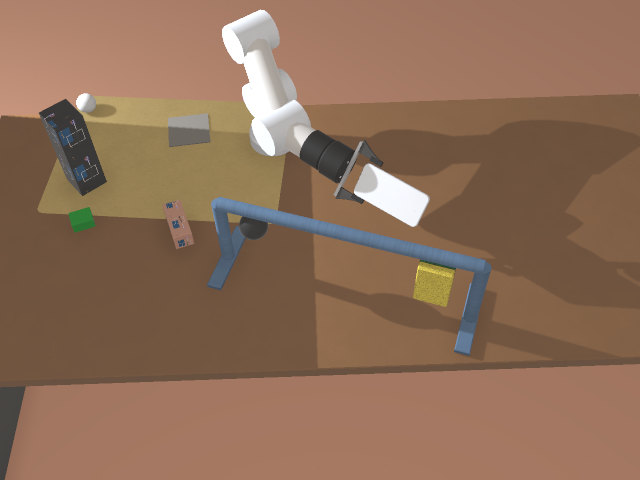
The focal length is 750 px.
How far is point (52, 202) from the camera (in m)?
1.676
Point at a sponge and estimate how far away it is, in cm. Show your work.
Pixel: (433, 282)
Endpoints: (416, 279), (450, 287)
Apparent size = √((450 - 416)² + (287 - 279)²) = 35 px
True size ≈ 6.3 cm
Distance = focal length · true size / apparent size = 750 · 6.3 / 35 = 135.0 cm
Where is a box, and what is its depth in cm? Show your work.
Pixel: (73, 146)
Endpoints: (56, 154), (91, 140)
Apparent size = √((91 - 56)² + (154 - 140)²) = 38 px
True size ≈ 8.6 cm
Distance = focal length · true size / apparent size = 750 · 8.6 / 38 = 169.7 cm
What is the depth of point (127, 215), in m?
1.649
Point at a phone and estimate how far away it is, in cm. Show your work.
Pixel: (391, 195)
Endpoints: (359, 177), (423, 212)
Apparent size = √((423 - 359)² + (212 - 177)²) = 73 px
True size ≈ 14.5 cm
Distance = focal length · true size / apparent size = 750 · 14.5 / 73 = 149.0 cm
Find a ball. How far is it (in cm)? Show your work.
Pixel: (252, 228)
Endpoints: (239, 226), (266, 232)
Apparent size = √((266 - 239)² + (232 - 226)²) = 28 px
True size ≈ 5.3 cm
Distance = focal length · true size / apparent size = 750 · 5.3 / 28 = 142.0 cm
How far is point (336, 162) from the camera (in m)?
1.459
